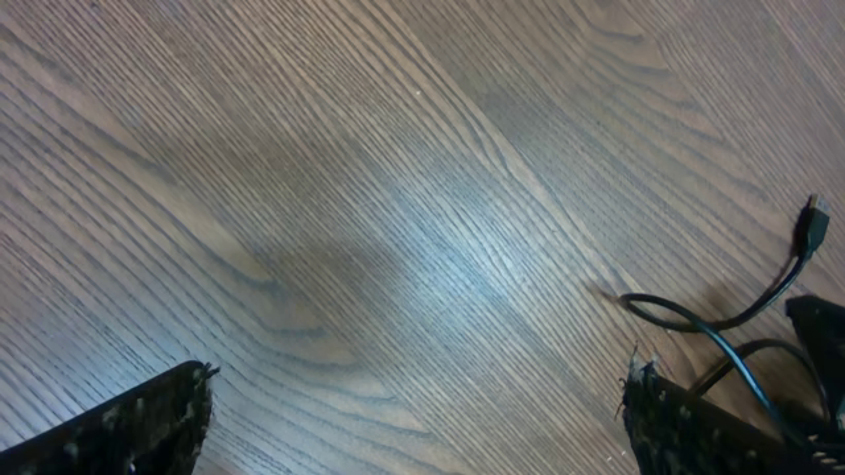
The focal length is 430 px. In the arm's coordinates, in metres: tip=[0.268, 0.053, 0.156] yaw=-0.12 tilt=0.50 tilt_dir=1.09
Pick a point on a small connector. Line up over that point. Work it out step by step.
Small connector: at (811, 226)
Spot straight below the gripper: (369, 298)
Offset right in the picture ≈ 0.317 m
Offset up in the picture ≈ 0.047 m
Picture right, in the arm's axes = (cos(yaw), sin(yaw)) = (cos(-0.12), sin(-0.12)) = (0.993, -0.120)
Picture up, in the arm's axes = (-sin(yaw), cos(yaw)) = (0.120, 0.993)
Move = offset right * picture right + offset up * picture up = 0.317 * (0.993, -0.120) + 0.047 * (0.120, 0.993) = (0.320, 0.009) m
Target = tip + move = (0.268, 0.053) + (0.320, 0.009) = (0.588, 0.062) m
Distance to move = sqrt(0.320^2 + 0.009^2) = 0.320 m
Lined up before the move (within 0.02 m)? 0.320 >= 0.02, so no
